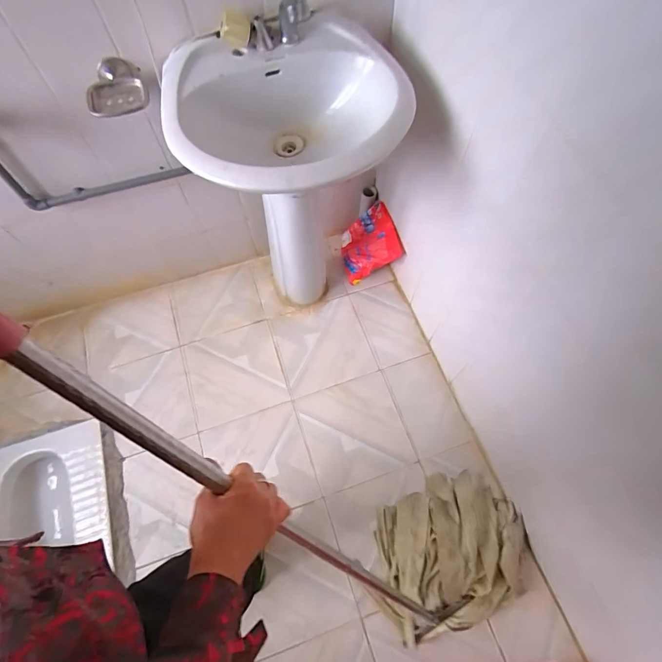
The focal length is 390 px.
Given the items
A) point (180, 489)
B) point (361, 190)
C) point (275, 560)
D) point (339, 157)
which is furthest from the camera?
point (361, 190)

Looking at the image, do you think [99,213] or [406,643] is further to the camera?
[99,213]

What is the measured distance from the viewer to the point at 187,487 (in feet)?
3.761

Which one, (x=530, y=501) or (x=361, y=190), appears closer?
(x=530, y=501)

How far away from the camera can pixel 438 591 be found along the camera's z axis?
96.0cm

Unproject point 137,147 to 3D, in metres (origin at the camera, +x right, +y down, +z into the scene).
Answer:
(-0.475, -0.449, 0.950)

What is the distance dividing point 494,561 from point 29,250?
61.20 inches

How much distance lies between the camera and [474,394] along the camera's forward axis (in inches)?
45.34

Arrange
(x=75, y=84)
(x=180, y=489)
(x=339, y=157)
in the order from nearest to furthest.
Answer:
(x=339, y=157), (x=75, y=84), (x=180, y=489)

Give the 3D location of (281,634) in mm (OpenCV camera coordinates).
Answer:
(-127, 776, 991)

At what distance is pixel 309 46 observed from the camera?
78.4 cm

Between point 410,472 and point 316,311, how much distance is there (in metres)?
0.598

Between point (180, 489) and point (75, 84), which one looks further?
point (180, 489)

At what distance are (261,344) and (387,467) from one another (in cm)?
56.2

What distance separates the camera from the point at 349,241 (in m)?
1.398

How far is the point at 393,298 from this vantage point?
4.525ft

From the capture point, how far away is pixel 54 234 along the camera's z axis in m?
1.089

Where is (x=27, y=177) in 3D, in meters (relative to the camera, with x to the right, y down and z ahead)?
(-0.733, -0.370, 0.935)

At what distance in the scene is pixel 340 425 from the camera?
120.0cm

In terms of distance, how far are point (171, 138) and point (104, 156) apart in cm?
37.8

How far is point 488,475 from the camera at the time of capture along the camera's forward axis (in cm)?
111.1

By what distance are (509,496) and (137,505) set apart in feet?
3.478

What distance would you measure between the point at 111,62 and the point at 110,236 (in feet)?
1.578
